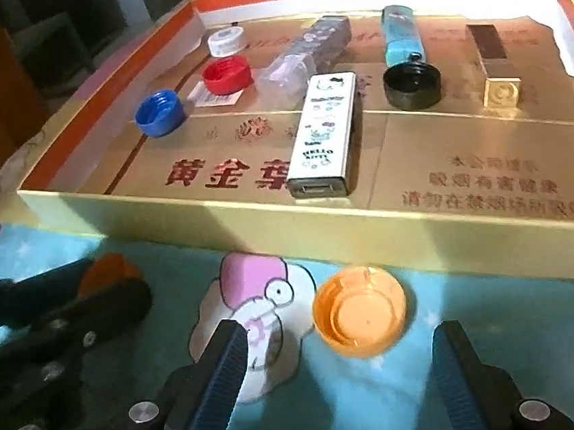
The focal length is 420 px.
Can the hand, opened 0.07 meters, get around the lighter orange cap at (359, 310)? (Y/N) Y
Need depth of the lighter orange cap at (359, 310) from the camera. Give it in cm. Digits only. 13.7
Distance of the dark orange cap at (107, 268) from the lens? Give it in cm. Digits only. 15.4
